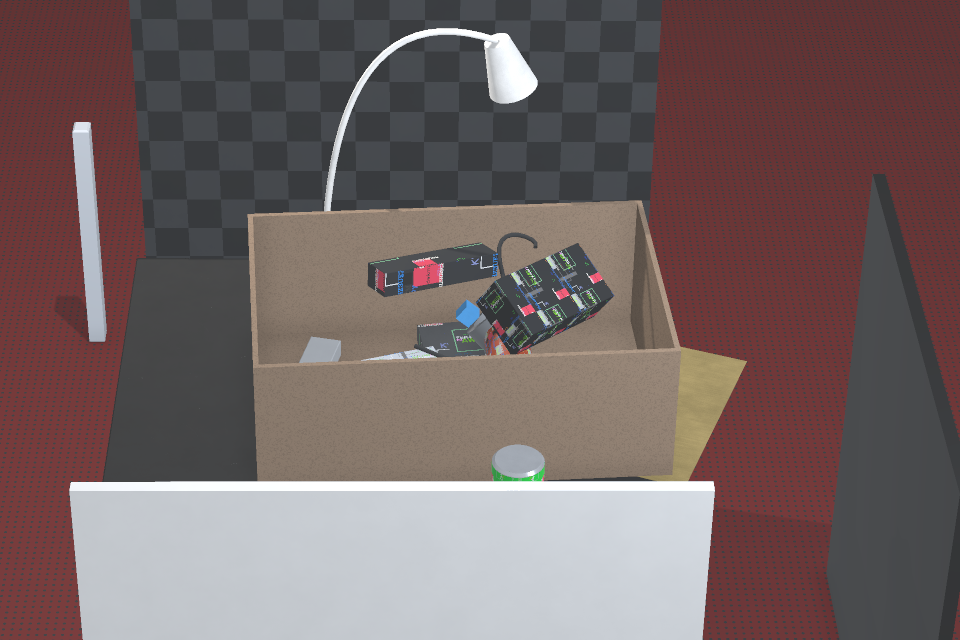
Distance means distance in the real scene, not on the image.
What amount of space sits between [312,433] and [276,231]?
404 mm

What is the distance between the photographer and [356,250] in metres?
4.077

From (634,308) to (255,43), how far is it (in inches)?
30.43

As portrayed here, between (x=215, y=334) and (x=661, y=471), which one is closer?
(x=661, y=471)

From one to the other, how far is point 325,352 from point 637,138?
735mm

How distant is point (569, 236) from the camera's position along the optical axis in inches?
161.32

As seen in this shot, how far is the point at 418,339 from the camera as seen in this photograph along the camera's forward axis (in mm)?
4123

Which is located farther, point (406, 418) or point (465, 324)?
point (465, 324)

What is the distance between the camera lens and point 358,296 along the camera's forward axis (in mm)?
4125

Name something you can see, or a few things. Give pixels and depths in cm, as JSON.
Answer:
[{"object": "block", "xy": [467, 313], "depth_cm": 406.1}]

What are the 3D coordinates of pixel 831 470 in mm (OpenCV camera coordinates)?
(658, 282, 4999)

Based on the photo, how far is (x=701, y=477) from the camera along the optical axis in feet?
16.321

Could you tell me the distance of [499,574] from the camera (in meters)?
3.651

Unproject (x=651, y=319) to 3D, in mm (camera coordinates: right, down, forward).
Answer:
(255, -1, 3972)

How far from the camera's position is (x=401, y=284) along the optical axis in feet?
12.864

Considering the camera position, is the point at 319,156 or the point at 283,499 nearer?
the point at 283,499

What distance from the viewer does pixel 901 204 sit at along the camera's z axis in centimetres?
577.7

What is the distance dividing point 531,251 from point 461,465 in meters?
0.429
